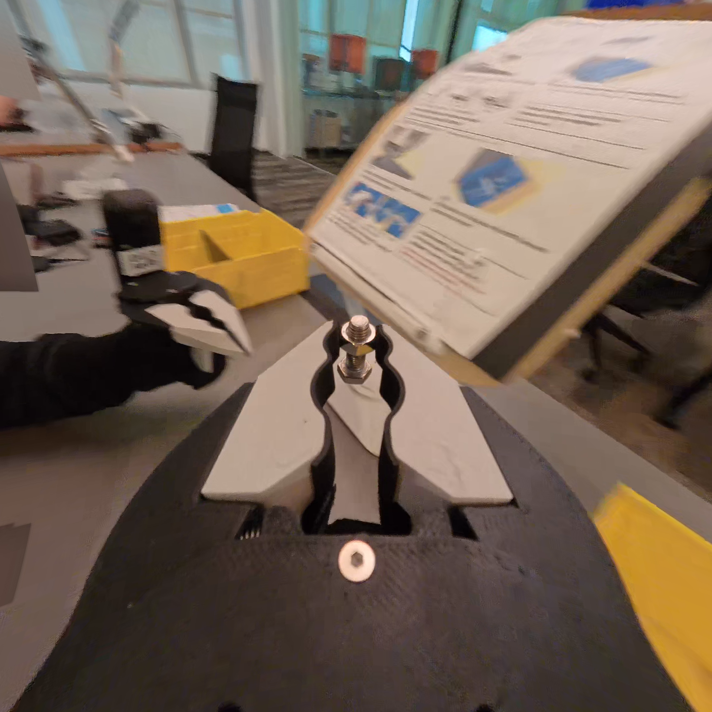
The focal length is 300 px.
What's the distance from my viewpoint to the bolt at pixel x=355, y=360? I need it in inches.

about 5.7 inches

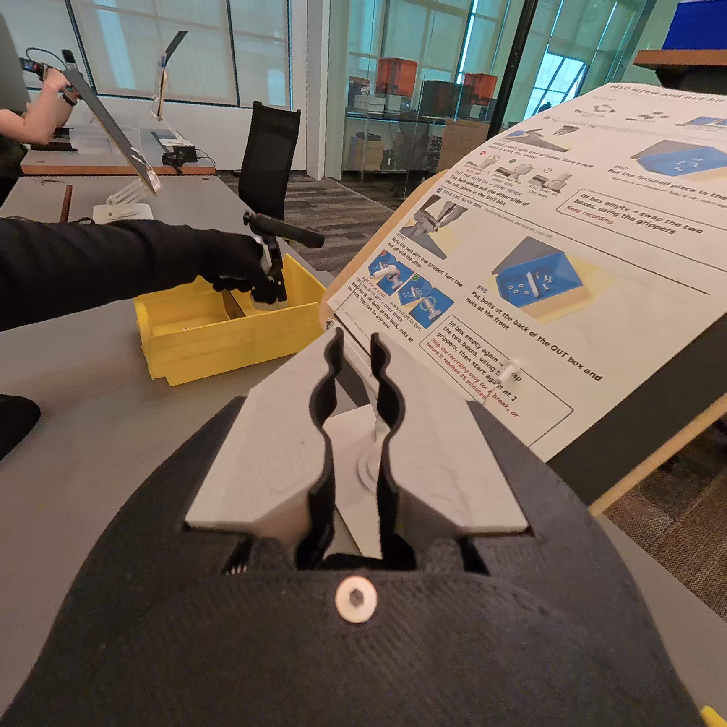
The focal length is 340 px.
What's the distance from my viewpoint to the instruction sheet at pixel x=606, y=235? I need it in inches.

about 10.2 inches

